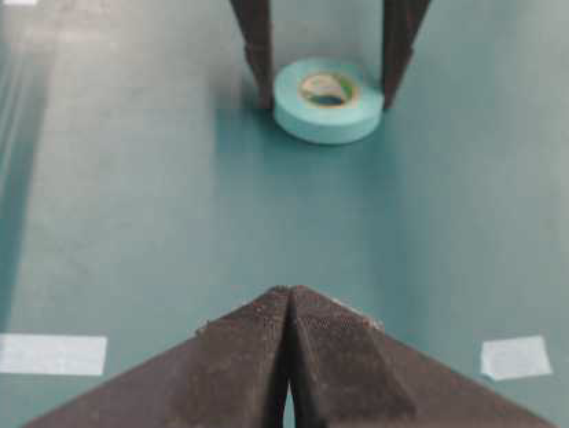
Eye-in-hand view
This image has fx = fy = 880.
Side to side, the width of the tape located at (327, 105) is about 49 millimetres.
